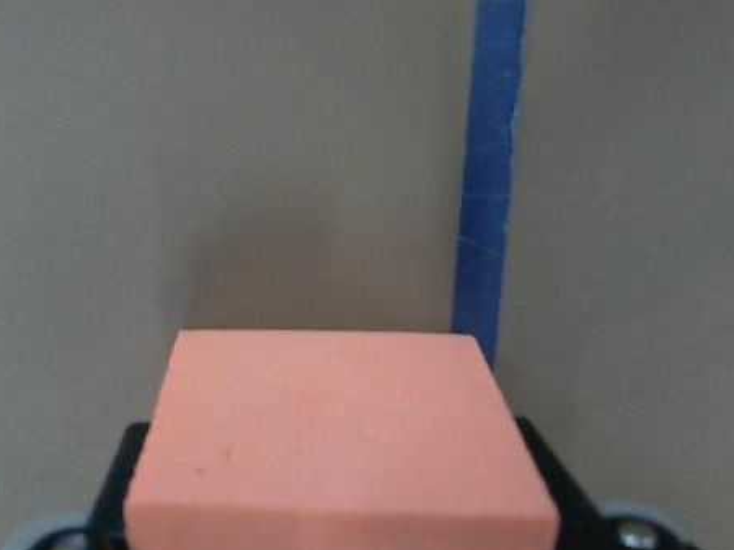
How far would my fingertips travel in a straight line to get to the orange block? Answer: Estimated at 5.2 centimetres.
